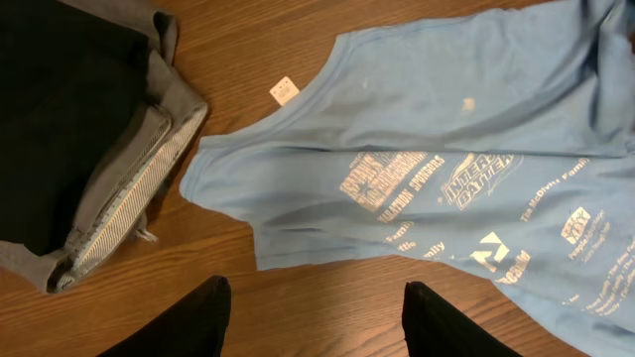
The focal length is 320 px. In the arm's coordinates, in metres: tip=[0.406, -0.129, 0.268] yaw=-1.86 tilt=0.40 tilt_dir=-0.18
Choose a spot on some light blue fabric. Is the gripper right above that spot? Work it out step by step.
Light blue fabric: pixel (444, 155)
Where the gripper would land: (328, 193)
Offset right in the image ≈ 0.127 m
Offset up in the image ≈ 0.045 m
Image right, in the arm's axes = (cos(yaw), sin(yaw)) = (cos(-1.86), sin(-1.86)) = (-0.285, -0.958)
Image up, in the arm's axes = (-sin(yaw), cos(yaw)) = (0.958, -0.285)
Move = offset right · image right + offset up · image up = 0.127 · (-0.285, -0.958) + 0.045 · (0.958, -0.285) = (0.007, -0.134) m
New position = tip + move = (0.406, -0.129) + (0.007, -0.134) = (0.413, -0.263) m
Distance to move = √(0.007² + (-0.134)²) = 0.134 m
Lined up (within 0.02 m)? 0.134 ≥ 0.02, so no
